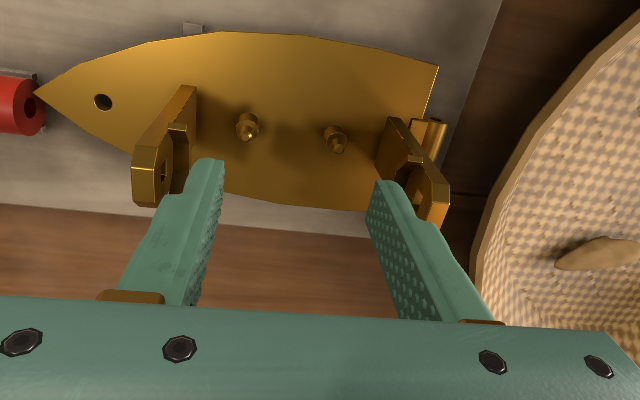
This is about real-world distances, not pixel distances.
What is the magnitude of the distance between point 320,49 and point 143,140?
4.06 inches

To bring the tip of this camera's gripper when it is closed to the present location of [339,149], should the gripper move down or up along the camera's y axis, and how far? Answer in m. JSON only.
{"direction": "up", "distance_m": 0.023}

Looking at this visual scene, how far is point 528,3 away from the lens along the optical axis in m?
0.22

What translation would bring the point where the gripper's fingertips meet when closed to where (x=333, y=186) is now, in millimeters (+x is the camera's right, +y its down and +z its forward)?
(17, -5, 86)

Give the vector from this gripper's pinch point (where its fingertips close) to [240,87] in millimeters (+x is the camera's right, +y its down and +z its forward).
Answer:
(-34, -56, 50)

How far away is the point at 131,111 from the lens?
20.4 cm

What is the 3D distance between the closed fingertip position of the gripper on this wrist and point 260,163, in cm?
8.0

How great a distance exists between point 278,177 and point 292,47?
0.244 ft

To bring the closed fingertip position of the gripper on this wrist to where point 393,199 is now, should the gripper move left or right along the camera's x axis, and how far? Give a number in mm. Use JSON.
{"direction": "right", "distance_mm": 35}

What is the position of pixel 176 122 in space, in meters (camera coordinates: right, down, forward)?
(-0.061, -0.033, 0.162)

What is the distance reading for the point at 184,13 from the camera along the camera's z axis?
0.641 ft

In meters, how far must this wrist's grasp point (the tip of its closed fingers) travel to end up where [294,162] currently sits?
0.08

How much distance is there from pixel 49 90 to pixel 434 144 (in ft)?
0.68

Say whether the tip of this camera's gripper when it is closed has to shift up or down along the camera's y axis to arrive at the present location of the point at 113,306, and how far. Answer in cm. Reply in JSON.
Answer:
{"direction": "down", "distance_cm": 2.0}

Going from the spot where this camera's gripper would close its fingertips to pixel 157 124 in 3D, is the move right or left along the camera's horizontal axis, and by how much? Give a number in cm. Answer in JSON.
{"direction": "left", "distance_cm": 5.6}

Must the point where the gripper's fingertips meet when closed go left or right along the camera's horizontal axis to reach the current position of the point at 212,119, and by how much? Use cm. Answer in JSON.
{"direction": "left", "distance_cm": 5.0}

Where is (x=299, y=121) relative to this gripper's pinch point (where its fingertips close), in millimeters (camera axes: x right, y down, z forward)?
(-3, -41, 63)

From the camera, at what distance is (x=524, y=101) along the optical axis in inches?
9.83

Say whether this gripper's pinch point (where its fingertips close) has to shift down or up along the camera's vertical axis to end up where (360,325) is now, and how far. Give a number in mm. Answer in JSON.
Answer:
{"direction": "down", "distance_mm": 25}

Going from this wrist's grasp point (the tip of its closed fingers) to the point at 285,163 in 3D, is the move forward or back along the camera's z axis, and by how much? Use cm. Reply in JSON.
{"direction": "forward", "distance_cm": 7.5}
